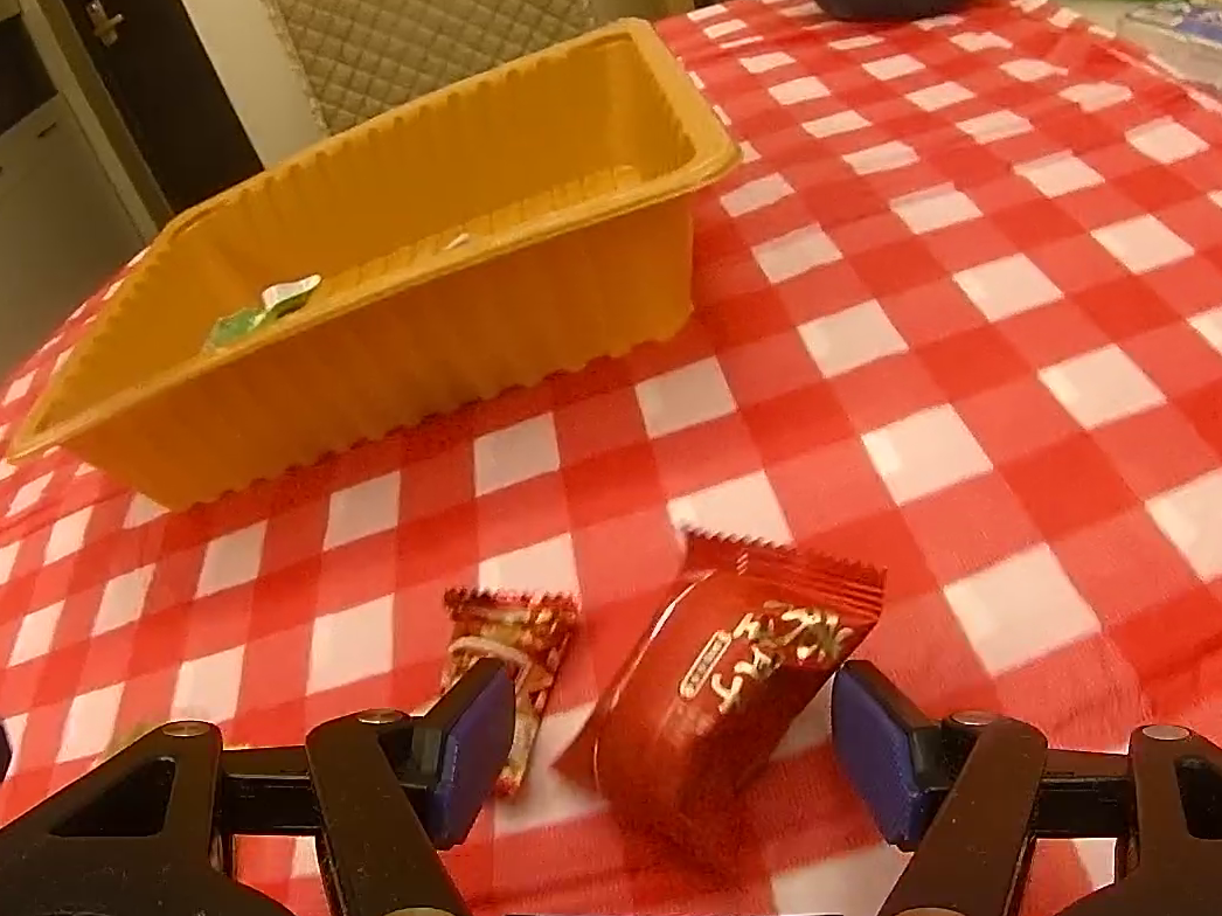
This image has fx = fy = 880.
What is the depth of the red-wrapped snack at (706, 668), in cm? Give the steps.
Actual span ≈ 2.8 cm
Endpoints: (645, 633), (793, 719)
Span in the image = sqrt((793 - 645)^2 + (719 - 633)^2) = 171 px
Depth = focal length * actual span / span in the image = 880 * 2.8 / 171 = 14.4 cm
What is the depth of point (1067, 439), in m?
0.210
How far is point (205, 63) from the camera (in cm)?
251.8
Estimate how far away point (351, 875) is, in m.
0.064
